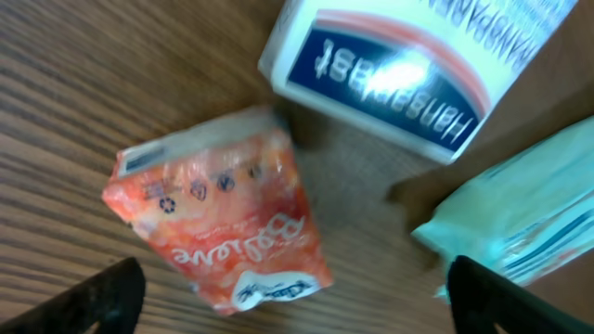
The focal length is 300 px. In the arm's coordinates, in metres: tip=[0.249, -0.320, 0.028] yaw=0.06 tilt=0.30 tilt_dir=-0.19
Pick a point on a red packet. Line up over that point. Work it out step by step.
Red packet: pixel (205, 191)
Spot straight below the gripper: (288, 255)
Offset right in the image ≈ -0.022 m
Offset up in the image ≈ 0.029 m
Image right, in the arm's axes = (cos(yaw), sin(yaw)) = (cos(0.06), sin(0.06)) = (0.998, 0.060)
Image up, in the arm's axes = (-sin(yaw), cos(yaw)) = (-0.060, 0.998)
Move = offset right × image right + offset up × image up = -0.022 × (0.998, 0.060) + 0.029 × (-0.060, 0.998) = (-0.024, 0.028) m
Target = tip + move = (0.249, -0.320) + (-0.024, 0.028) = (0.225, -0.292) m
Length of the move = √((-0.024)² + 0.028²) = 0.037 m
Already lined up (within 0.02 m)? 0.037 ≥ 0.02, so no
